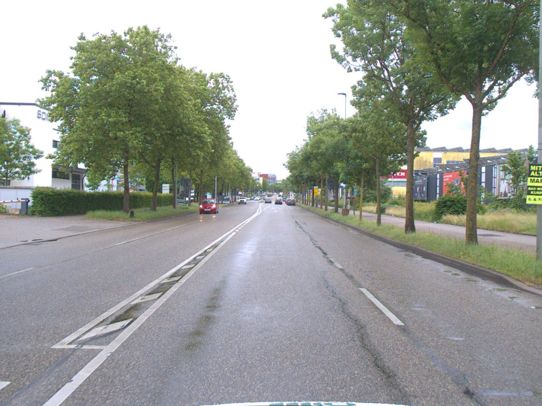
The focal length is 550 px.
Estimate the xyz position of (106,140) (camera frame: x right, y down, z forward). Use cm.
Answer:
(-1051, -382, 3521)

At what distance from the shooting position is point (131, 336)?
6.03m

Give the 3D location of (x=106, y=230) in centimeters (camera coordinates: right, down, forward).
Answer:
(-795, 127, 2674)

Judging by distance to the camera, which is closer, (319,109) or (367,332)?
(367,332)

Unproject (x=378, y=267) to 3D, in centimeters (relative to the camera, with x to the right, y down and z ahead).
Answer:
(256, 147, 1292)

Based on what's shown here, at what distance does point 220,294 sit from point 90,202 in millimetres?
37512

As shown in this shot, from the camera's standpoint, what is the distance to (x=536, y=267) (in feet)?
37.0

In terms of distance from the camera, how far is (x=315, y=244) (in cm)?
1914

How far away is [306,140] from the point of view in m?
62.5

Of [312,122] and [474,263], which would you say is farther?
[312,122]

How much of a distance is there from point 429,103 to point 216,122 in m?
25.6

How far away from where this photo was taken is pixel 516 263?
11.9 m

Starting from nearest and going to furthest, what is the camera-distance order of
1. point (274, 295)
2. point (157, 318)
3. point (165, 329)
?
point (165, 329)
point (157, 318)
point (274, 295)

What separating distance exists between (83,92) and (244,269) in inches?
1053

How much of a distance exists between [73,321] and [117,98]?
32419 millimetres

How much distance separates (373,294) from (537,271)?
4.27 metres

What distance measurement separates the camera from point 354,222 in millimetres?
35348

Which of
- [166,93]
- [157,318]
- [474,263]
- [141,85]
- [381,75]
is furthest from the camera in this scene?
[166,93]

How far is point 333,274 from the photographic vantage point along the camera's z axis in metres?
11.3

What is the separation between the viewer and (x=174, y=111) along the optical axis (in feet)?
122

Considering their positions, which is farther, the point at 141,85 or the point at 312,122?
the point at 312,122

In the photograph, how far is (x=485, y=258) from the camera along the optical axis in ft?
44.7

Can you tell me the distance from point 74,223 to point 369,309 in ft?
83.2
